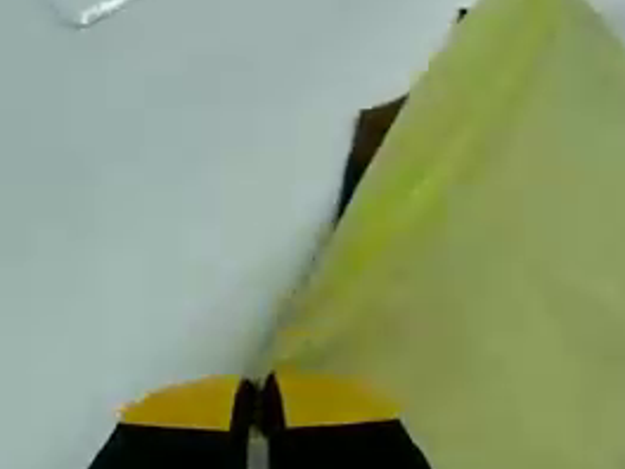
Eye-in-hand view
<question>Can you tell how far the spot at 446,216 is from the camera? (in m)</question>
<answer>0.204 metres</answer>
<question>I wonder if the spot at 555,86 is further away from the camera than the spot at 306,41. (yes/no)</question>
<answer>Yes</answer>
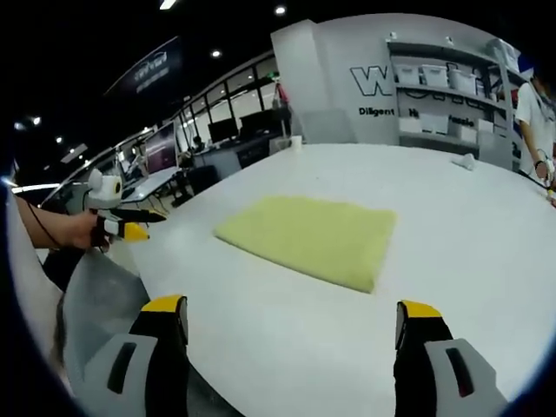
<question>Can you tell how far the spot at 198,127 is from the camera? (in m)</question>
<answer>4.774 metres</answer>
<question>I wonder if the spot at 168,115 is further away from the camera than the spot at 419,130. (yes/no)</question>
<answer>Yes</answer>
